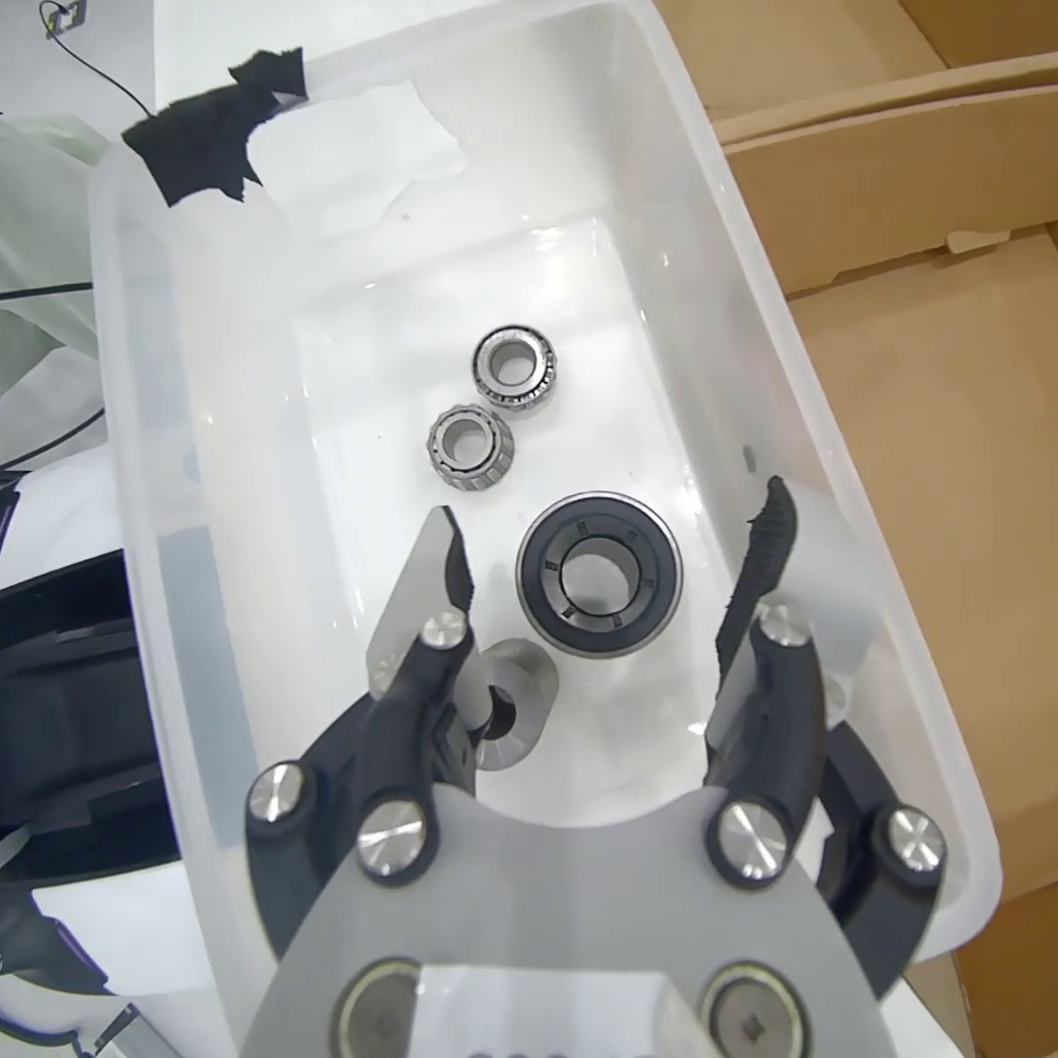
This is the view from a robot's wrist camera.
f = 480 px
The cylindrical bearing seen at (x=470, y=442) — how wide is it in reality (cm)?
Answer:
3.8cm
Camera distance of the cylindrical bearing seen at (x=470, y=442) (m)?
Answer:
0.220m
